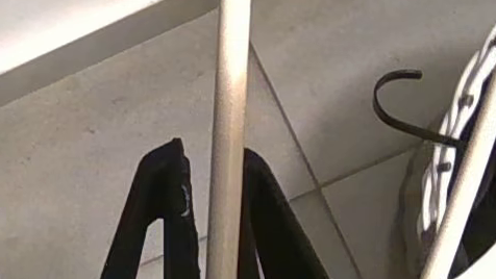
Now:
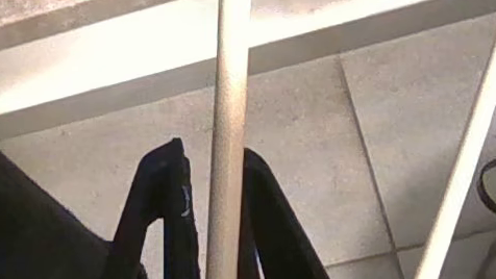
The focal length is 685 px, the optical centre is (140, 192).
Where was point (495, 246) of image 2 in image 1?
[410, 164]
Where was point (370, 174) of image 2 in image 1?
[282, 116]
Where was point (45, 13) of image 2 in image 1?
out of view
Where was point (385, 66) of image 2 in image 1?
[278, 7]
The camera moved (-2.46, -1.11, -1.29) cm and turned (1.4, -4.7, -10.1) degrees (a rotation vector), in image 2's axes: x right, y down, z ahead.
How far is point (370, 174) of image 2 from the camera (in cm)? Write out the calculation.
Match in image 1: (282, 116)
Lens distortion: small
Corrected for the turn = (282, 116) rotated by (-1.4, 4.7, 10.1) degrees = (351, 163)
Parallax in x = 351 − 370 = -19 px
Pixels from centre = 351 − 140 = 211 px
Depth = (focal length × move right − pixels from centre × move ahead) / parallax = (685 × (-2.46) − 211 × (-1.29)) / (-19) = (-1685.1 − (-272.19)) / (-19) = -1412.91 / (-19) = 74.4 cm
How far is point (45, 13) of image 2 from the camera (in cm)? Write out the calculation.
Match in image 1: out of view, so can't triangulate
Estimated depth ≈ 56.7 cm
